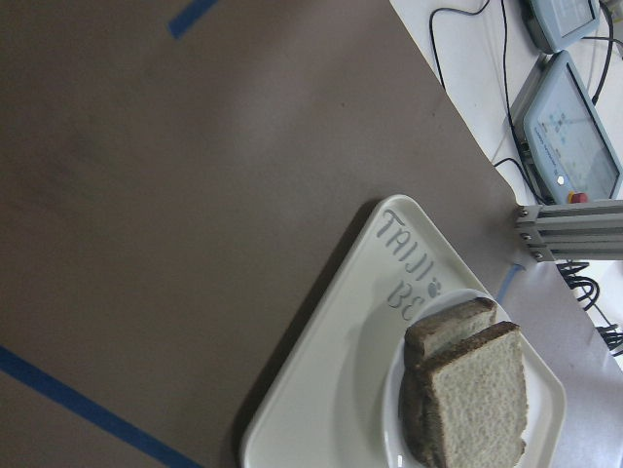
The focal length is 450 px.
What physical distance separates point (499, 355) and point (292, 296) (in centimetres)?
18.4

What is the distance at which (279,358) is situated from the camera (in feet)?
1.086

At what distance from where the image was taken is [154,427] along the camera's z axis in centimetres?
27.7

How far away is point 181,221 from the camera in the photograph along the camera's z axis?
0.291 m

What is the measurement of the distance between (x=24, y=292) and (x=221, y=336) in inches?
4.67

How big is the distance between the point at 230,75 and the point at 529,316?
43.0cm

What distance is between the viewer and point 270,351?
326mm

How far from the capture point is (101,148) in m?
0.264

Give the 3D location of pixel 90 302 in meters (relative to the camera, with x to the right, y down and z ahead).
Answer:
(-0.127, 0.038, 0.259)

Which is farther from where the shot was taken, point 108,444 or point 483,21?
point 483,21

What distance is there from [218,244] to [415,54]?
0.269 metres

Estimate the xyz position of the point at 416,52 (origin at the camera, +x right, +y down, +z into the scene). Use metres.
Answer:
(0.099, -0.175, 0.429)

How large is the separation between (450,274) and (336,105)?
201 mm

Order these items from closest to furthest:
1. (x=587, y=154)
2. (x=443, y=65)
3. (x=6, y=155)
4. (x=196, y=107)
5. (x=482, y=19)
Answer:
(x=6, y=155) < (x=196, y=107) < (x=443, y=65) < (x=482, y=19) < (x=587, y=154)

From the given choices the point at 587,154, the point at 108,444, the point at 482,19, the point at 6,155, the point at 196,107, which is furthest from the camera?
the point at 587,154

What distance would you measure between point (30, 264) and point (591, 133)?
0.901 m

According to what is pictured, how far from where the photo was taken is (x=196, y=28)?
30.0 centimetres

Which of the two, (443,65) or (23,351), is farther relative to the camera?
(443,65)

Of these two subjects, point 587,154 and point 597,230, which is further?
point 587,154

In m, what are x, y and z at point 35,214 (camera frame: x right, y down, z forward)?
(-0.149, -0.012, 0.244)

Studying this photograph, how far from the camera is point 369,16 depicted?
393 millimetres

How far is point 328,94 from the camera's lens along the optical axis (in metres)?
0.364

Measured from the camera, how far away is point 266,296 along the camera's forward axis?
0.326 meters
